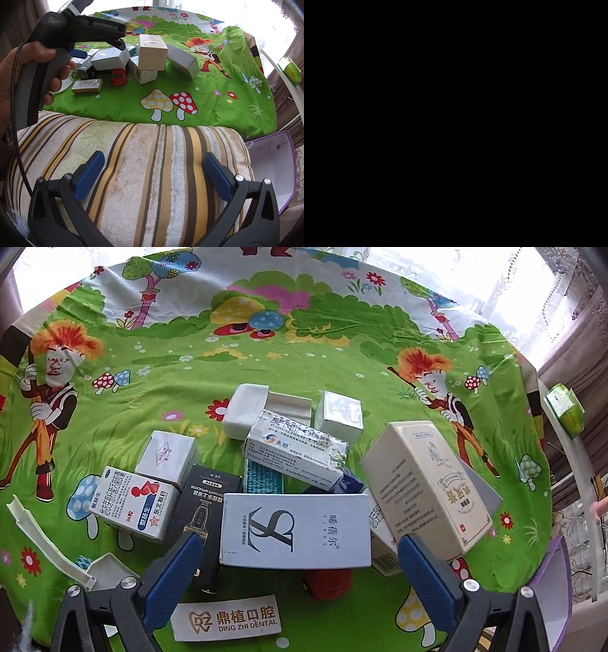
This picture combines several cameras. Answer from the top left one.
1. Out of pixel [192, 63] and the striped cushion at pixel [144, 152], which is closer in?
It's the striped cushion at pixel [144, 152].
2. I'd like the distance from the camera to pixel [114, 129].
Around 14.0 centimeters.
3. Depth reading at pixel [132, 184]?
That's 8.8 centimeters.
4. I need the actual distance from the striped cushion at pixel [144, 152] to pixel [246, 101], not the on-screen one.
Estimated: 30.2 centimeters.
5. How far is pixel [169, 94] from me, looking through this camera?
Close to 24.3 centimeters.
